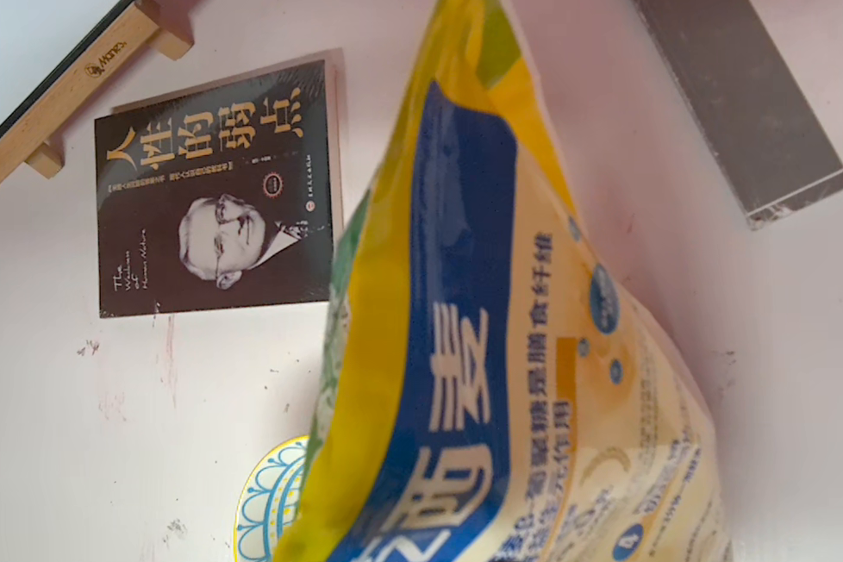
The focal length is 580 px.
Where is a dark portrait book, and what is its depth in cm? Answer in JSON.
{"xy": [216, 168], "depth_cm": 40.6}
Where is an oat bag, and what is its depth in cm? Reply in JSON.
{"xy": [515, 431], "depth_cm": 10.6}
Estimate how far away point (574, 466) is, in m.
0.123
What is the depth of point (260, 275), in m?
0.390
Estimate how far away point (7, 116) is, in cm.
43.2
